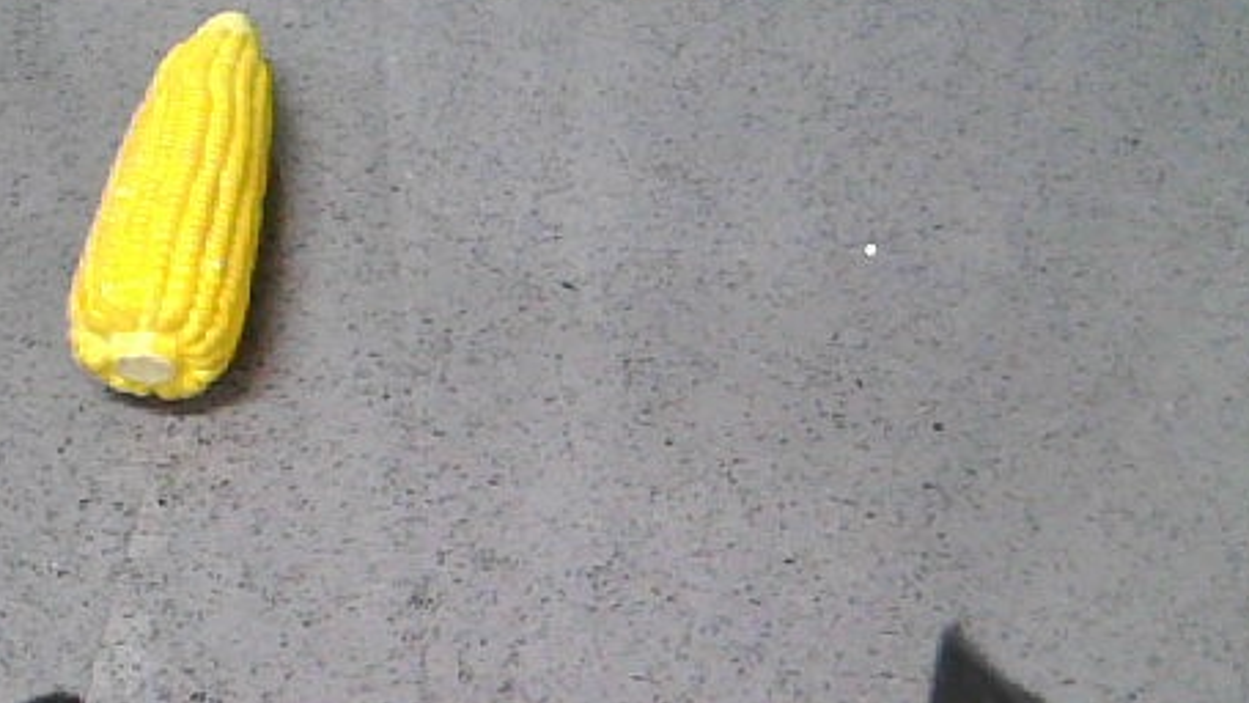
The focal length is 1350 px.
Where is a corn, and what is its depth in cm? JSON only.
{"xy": [163, 275], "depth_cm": 39.2}
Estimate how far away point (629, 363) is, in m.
0.433
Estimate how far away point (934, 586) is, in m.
0.378
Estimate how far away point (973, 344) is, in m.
0.440
